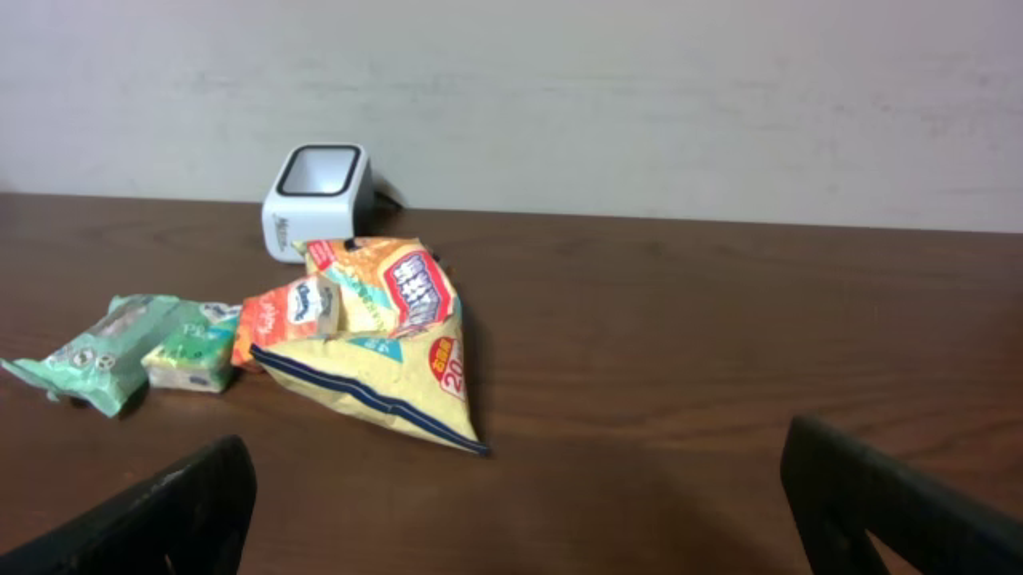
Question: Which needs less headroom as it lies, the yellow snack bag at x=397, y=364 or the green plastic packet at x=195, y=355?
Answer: The green plastic packet

